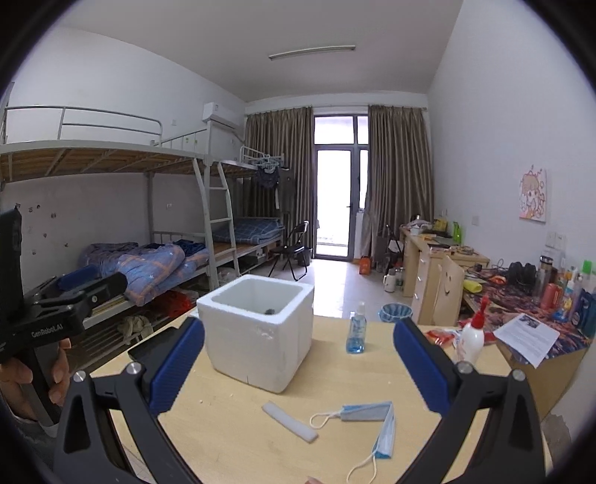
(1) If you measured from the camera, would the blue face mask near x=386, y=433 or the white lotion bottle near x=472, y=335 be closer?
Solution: the blue face mask
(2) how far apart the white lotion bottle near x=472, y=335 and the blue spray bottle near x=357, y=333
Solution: about 0.8 feet
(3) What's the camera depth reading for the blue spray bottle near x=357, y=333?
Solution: about 1.5 feet
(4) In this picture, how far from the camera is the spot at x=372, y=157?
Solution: about 10.8 feet
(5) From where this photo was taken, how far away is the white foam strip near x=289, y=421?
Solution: about 0.9 feet
